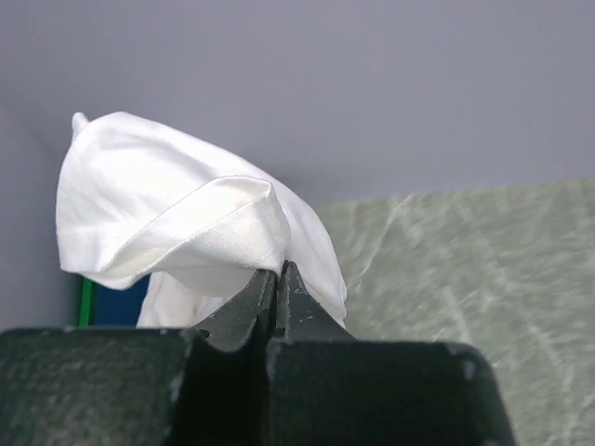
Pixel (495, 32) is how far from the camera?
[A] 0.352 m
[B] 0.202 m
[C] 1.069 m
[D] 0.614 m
A
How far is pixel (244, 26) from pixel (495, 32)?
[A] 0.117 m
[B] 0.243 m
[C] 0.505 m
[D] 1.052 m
B
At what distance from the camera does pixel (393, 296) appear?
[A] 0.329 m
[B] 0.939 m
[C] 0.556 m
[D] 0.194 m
C
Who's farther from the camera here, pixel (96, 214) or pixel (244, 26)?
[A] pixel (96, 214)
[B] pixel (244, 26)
B
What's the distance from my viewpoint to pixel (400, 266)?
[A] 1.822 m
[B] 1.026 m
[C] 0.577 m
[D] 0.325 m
C
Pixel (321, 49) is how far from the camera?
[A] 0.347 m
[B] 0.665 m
A
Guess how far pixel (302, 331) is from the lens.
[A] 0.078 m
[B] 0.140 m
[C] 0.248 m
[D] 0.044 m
A
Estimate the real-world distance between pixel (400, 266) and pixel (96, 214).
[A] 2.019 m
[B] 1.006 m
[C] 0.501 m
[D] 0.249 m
C
